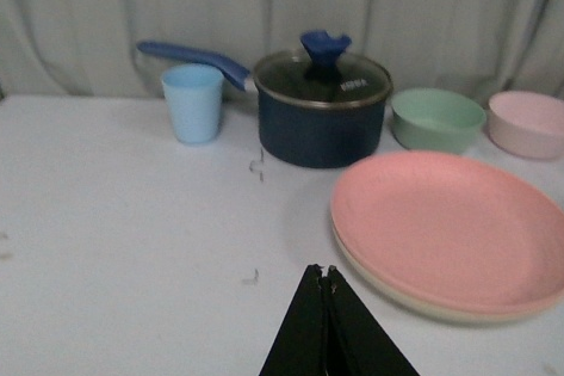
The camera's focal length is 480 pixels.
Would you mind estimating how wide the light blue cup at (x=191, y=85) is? Probably around 0.07 metres.
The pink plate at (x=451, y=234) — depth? The camera is 0.46 metres from the pink plate at (x=451, y=234).
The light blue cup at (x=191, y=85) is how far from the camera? Maybe 0.62 metres.
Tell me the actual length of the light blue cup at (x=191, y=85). Approximately 0.10 metres.
